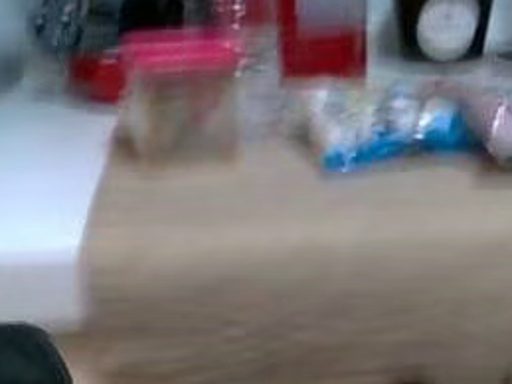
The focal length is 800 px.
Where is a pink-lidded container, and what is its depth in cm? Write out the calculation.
Location: (180, 70)
Edges: (127, 96), (234, 96)
Apparent size = 234 - 127 = 107 px
True size: about 5.8 cm
Distance from the camera = focal length * true size / apparent size = 800 * 5.8 / 107 = 43.4 cm
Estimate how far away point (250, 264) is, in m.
0.33
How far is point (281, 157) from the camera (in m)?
0.42
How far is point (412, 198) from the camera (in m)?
0.35
